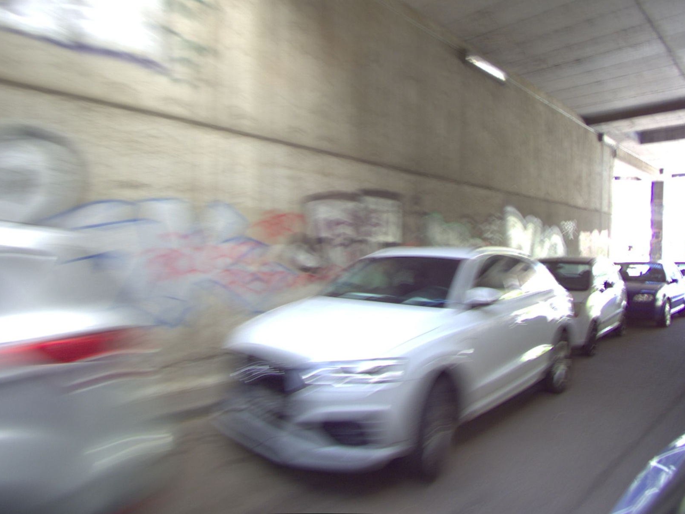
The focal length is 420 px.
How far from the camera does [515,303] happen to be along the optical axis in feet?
13.0

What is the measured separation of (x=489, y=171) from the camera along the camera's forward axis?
28.3 feet

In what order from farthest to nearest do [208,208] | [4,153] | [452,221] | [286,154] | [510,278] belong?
[452,221] → [286,154] → [208,208] → [510,278] → [4,153]

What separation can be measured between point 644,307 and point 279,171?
8613mm

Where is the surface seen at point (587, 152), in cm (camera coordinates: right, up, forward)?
(703, 289, 1258)

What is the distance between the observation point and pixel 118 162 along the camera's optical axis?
3.85m

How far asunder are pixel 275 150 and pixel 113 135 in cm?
182

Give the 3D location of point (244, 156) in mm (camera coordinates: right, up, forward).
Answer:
(-1118, 1094, 4760)

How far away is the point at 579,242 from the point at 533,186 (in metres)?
3.36

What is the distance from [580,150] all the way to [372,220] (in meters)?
8.77

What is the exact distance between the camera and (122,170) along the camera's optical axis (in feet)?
12.7

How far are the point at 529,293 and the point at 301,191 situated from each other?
2.82 meters

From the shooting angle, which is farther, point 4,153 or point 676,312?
point 676,312

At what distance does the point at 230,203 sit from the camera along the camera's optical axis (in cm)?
464

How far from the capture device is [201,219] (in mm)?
4408

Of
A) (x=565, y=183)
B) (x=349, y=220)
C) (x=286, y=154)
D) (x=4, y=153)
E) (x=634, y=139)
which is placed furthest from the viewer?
(x=634, y=139)

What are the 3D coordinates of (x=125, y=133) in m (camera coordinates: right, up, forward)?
(-2.04, 1.11, 3.88)

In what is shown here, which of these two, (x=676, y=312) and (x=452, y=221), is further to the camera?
(x=676, y=312)

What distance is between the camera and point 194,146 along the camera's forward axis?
14.2ft

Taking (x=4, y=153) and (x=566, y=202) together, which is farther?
(x=566, y=202)

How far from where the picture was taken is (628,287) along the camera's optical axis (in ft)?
27.8

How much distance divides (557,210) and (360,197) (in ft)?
23.7

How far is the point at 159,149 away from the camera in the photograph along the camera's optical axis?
410cm
